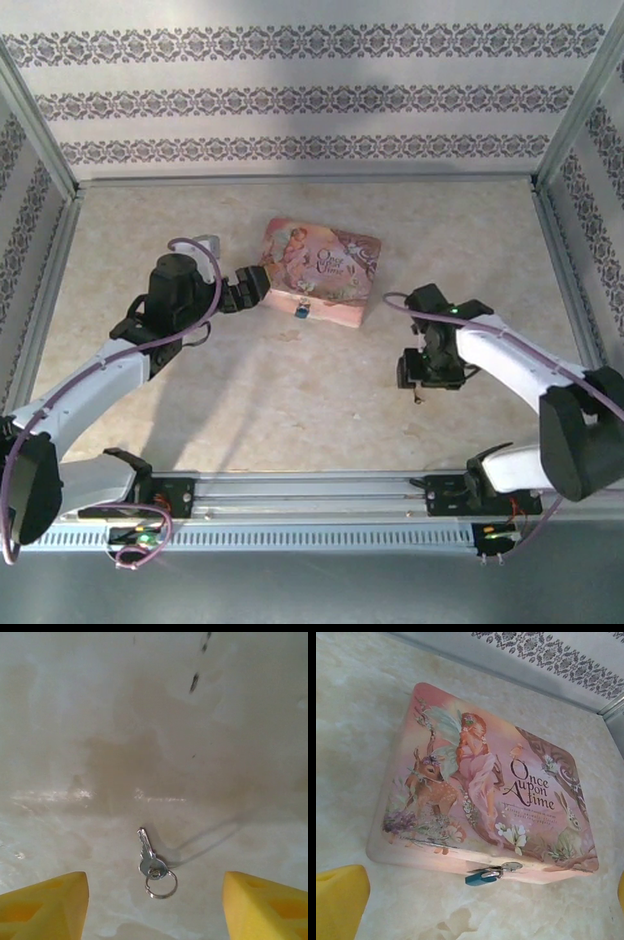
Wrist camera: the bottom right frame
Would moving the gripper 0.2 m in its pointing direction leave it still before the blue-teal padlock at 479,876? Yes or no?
no
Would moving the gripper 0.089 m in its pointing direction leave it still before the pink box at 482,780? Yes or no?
yes
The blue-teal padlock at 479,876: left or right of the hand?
Confirmed: left.
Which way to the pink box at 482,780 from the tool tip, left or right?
I'd say left.
